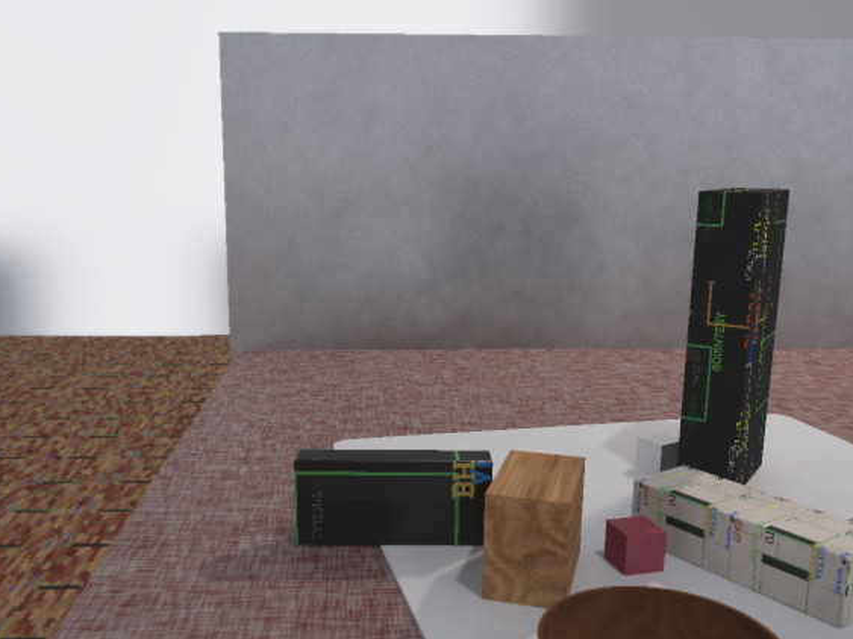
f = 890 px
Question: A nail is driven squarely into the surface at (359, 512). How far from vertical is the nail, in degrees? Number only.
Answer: 90

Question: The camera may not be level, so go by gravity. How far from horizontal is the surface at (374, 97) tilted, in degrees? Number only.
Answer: 90

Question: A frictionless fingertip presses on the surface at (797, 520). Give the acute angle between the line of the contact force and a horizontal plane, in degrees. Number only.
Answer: 90

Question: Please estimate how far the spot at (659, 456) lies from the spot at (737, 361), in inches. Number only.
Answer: 3

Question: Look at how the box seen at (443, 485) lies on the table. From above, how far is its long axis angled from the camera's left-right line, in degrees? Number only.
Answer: 2

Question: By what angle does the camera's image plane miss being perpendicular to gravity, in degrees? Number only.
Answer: 80

